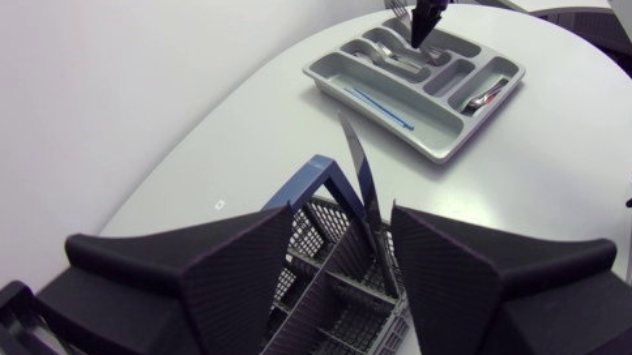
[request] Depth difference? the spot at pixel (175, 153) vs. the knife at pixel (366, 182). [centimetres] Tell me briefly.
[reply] Estimated 41.1 cm.
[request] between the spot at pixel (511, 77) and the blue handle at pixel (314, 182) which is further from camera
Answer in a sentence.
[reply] The spot at pixel (511, 77) is the more distant one.
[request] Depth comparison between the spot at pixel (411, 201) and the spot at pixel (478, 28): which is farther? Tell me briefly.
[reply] Probably the spot at pixel (478, 28).
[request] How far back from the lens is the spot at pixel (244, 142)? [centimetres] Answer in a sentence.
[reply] Its depth is about 58.5 cm.
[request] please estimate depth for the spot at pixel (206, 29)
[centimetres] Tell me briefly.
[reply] Looks like 63.1 cm.
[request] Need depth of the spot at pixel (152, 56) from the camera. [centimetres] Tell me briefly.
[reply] Somewhere near 55.8 cm.
